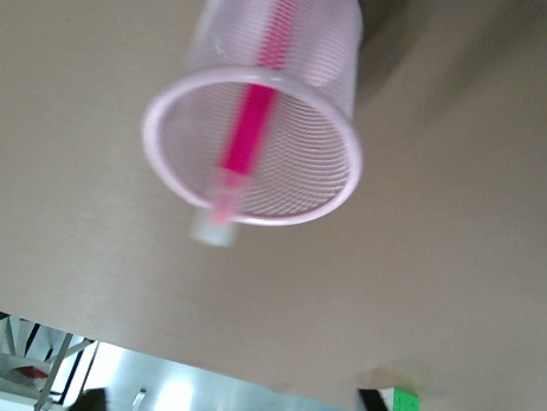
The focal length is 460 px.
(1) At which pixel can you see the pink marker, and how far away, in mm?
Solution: 250,140, 206 mm
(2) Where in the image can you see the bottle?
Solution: I can't tell, because I don't see any bottle.
